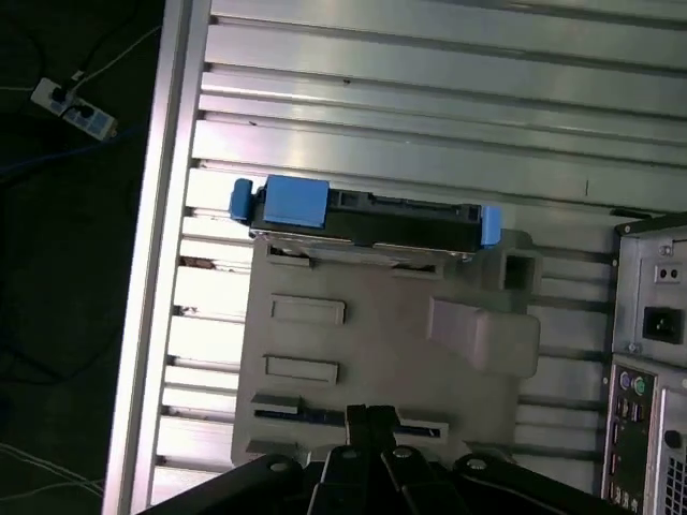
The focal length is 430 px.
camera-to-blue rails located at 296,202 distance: 18 centimeters
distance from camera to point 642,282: 32 centimeters
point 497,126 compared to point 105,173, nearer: Point 497,126
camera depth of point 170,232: 34 centimeters
